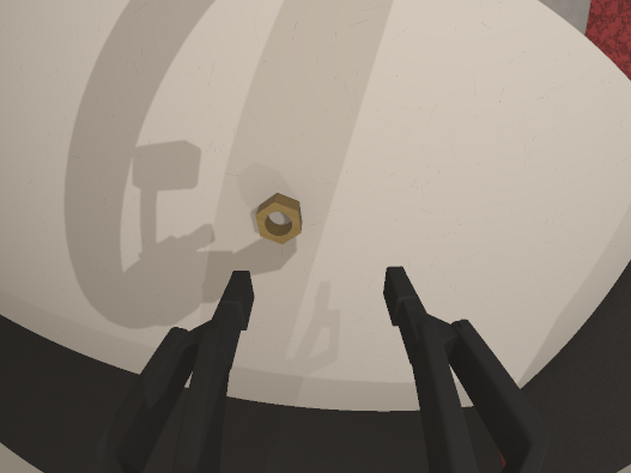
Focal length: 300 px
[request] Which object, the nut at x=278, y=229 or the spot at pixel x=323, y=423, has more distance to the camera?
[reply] The spot at pixel x=323, y=423.
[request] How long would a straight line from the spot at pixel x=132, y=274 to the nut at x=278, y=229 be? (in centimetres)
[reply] Roughly 21.4 cm.
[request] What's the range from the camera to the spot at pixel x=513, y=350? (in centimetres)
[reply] Roughly 41.9 cm.
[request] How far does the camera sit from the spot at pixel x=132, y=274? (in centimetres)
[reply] Roughly 32.8 cm.
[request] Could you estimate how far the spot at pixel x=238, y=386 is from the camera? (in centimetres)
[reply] Roughly 46.6 cm.
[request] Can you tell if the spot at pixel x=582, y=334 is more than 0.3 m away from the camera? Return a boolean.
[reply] True
